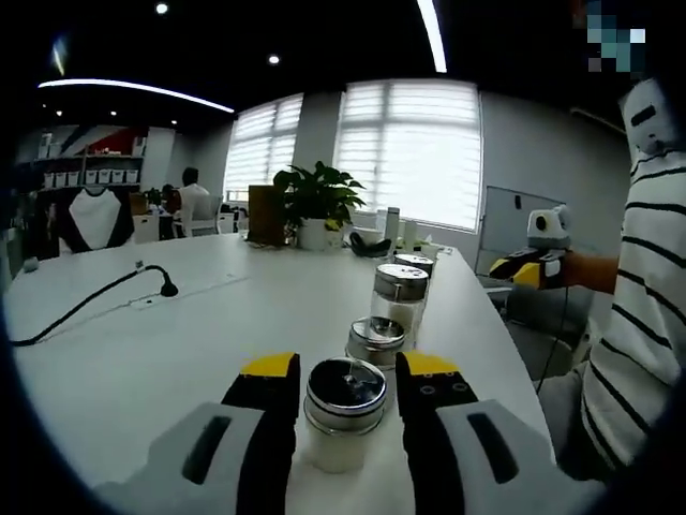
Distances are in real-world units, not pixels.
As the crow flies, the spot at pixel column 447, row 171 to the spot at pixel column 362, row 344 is 7.8ft.
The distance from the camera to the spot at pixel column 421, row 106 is 6.8ft.
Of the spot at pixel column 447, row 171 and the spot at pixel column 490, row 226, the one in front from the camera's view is the spot at pixel column 490, row 226.
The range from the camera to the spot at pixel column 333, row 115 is 8.1ft.
